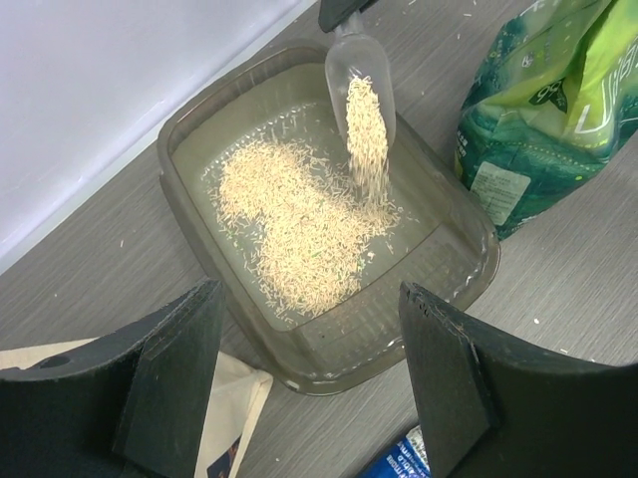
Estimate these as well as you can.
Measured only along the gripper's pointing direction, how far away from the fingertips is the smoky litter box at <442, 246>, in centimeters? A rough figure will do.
approx. 15 cm
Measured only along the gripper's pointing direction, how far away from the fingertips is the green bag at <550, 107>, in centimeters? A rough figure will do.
approx. 18 cm
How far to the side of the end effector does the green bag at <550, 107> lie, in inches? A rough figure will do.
right: 7 in
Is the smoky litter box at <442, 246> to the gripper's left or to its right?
right
